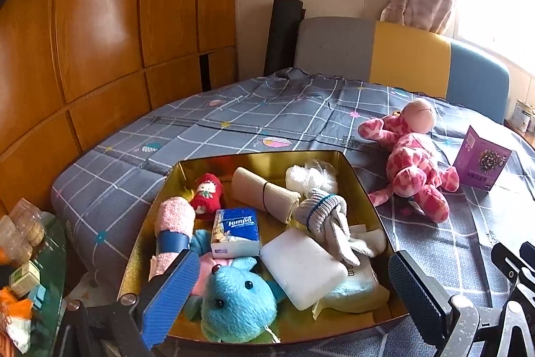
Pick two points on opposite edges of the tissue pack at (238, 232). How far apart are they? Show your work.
True span ≈ 5.2 cm
Opposite edges: (211, 235), (258, 230)
Span in pixels = √((258 − 211)² + (235 − 230)²) = 47 px
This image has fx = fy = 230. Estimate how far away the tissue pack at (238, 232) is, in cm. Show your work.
Distance = focal length × true span / span in pixels = 230 × 5.2 / 47 = 25.4 cm
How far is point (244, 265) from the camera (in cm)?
21.5
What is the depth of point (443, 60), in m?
0.751
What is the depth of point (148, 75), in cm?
75.0
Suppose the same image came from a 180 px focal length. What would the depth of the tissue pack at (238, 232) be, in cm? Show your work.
Distance = focal length × true span / span in pixels = 180 × 5.2 / 47 = 19.9 cm
